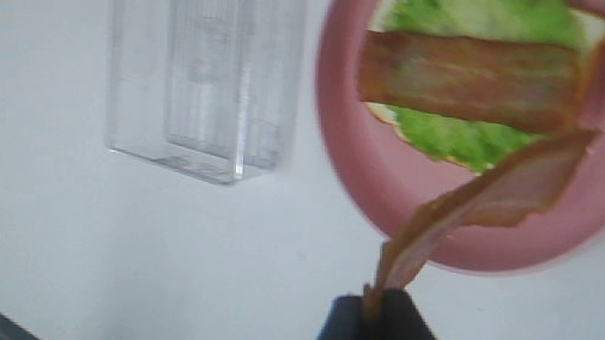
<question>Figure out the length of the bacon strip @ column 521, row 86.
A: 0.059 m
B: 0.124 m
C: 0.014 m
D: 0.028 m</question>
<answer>B</answer>
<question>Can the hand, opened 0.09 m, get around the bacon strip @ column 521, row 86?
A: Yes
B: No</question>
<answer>A</answer>
